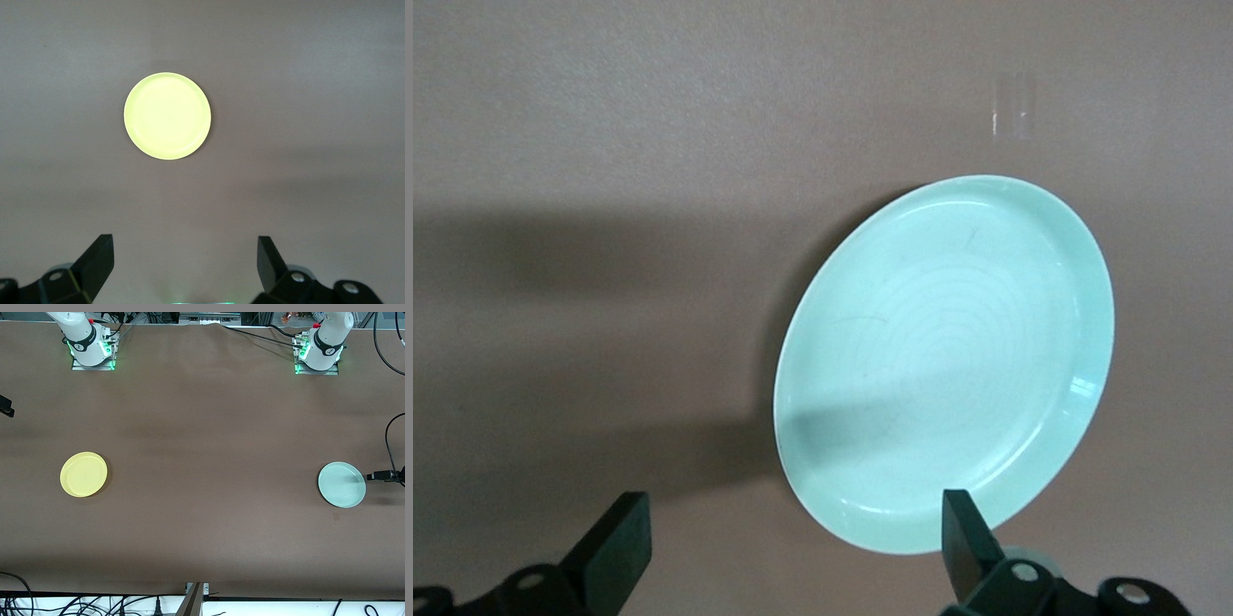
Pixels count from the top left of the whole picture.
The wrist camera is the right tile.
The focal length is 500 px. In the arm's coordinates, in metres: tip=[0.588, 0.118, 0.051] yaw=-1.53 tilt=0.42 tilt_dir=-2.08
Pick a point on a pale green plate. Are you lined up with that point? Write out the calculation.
Pale green plate: pixel (946, 367)
Going straight down, the gripper lands at: (755, 420)
Offset right in the picture ≈ 0.097 m
Offset up in the picture ≈ 0.008 m
Picture right, in the arm's axes = (cos(yaw), sin(yaw)) = (cos(-1.53), sin(-1.53)) = (0.041, -0.999)
Picture up, in the arm's axes = (-sin(yaw), cos(yaw)) = (0.999, 0.041)
Move = offset right * picture right + offset up * picture up = 0.097 * (0.041, -0.999) + 0.008 * (0.999, 0.041) = (0.012, -0.097) m
New position = tip + move = (0.588, 0.118) + (0.012, -0.097) = (0.600, 0.021) m
Length of the move = sqrt(0.012^2 + (-0.097)^2) = 0.098 m
Lined up (within 0.02 m)? 0.098 >= 0.02, so no
